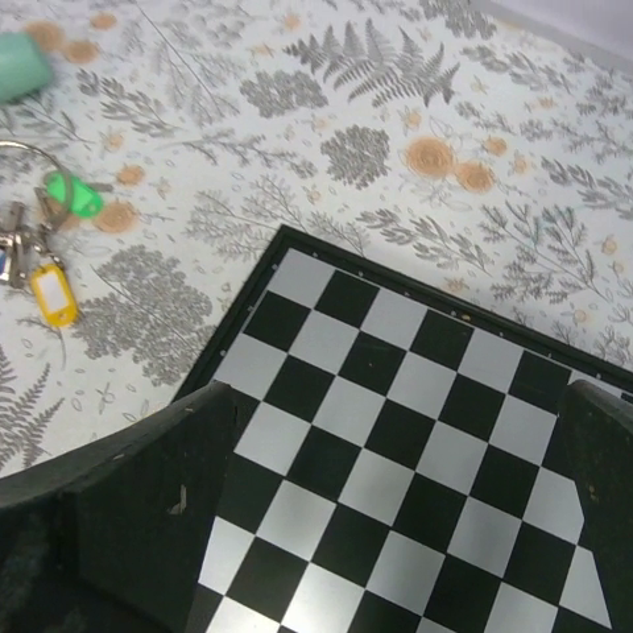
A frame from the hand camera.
**how far r the fingers from the green key
(in millimeters) Answer in JSON.**
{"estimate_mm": 387}

**Are my finger tips less than 100 millimeters off from the chessboard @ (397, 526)? Answer in JSON.**
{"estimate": false}

